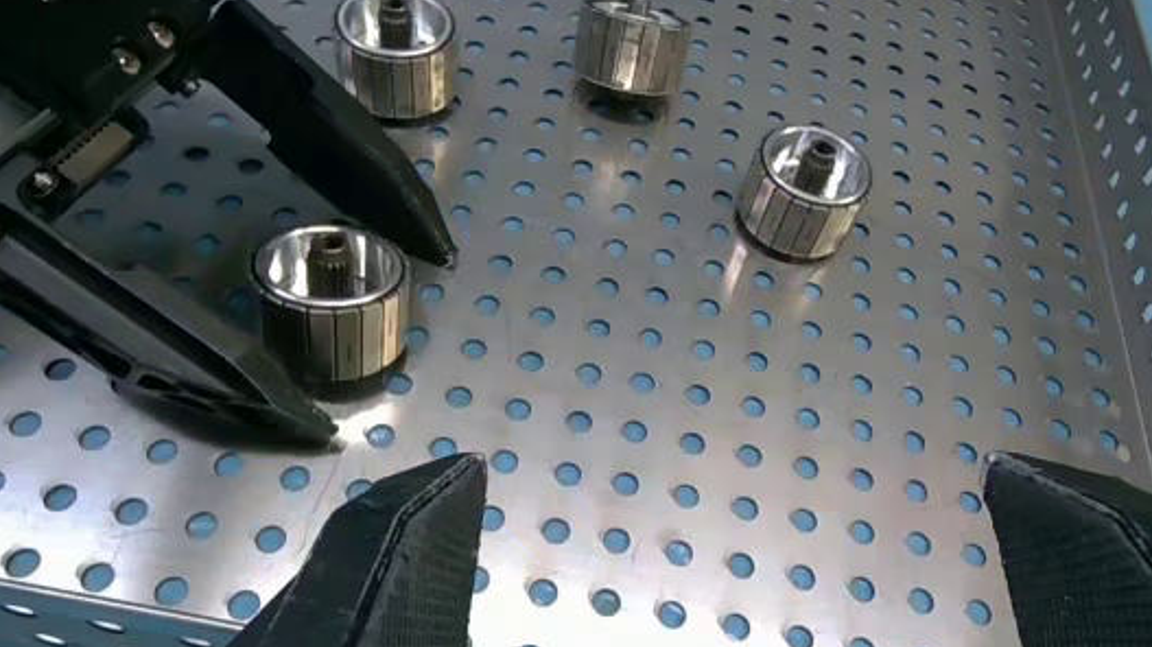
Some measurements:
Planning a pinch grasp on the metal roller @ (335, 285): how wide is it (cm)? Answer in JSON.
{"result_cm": 3.3}
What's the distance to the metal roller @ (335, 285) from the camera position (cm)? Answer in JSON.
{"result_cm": 21.4}
